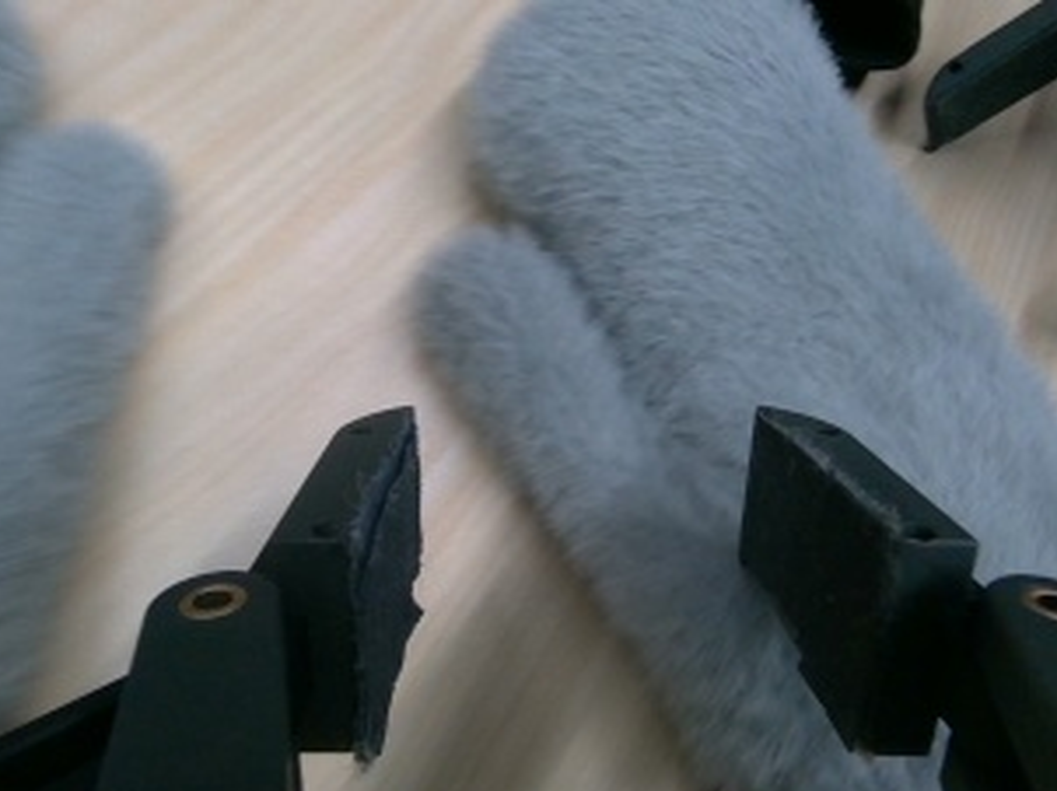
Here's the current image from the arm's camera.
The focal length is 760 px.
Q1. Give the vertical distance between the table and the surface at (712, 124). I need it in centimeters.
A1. 2.7

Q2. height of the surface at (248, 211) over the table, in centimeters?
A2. 0.0

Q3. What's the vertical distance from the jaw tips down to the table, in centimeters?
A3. 3.1

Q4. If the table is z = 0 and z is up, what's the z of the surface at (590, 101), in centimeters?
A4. 2.4

